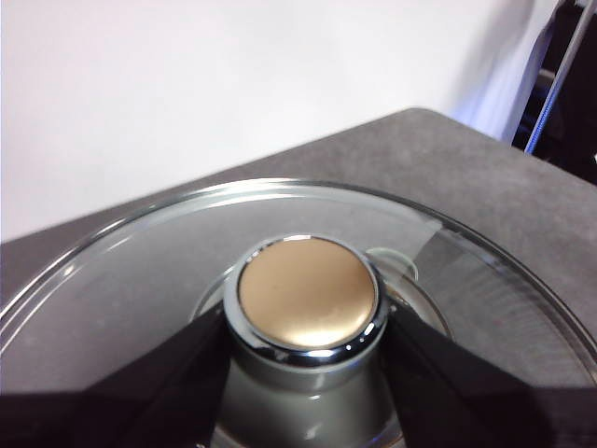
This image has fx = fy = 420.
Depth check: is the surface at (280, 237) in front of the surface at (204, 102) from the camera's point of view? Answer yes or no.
Yes.

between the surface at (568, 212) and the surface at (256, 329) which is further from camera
surface at (568, 212)

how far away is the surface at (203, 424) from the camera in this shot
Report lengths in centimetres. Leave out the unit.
10.2

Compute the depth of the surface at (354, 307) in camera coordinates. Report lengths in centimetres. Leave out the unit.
10.1

